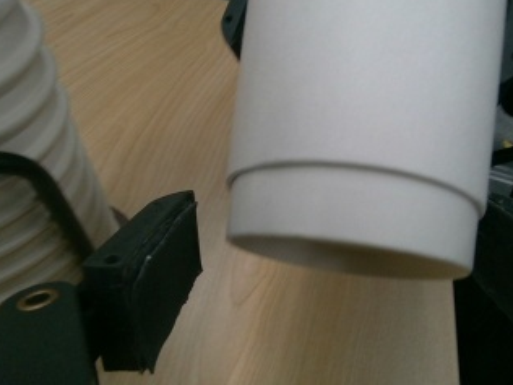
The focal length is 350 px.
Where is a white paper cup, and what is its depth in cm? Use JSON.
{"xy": [366, 104], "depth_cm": 7.5}
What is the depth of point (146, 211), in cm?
8.7
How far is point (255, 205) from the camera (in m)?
0.083
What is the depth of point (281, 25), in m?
0.085
